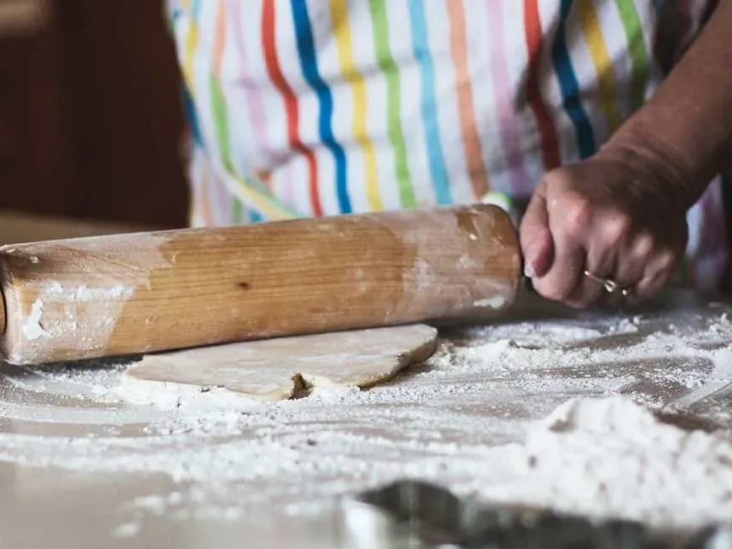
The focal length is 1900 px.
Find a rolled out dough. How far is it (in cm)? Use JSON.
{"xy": [288, 361], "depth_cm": 95.7}
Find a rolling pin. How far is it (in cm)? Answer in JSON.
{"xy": [239, 282], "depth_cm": 97.6}
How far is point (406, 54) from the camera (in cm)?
113.3
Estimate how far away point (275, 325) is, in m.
0.989
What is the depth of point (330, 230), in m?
1.003
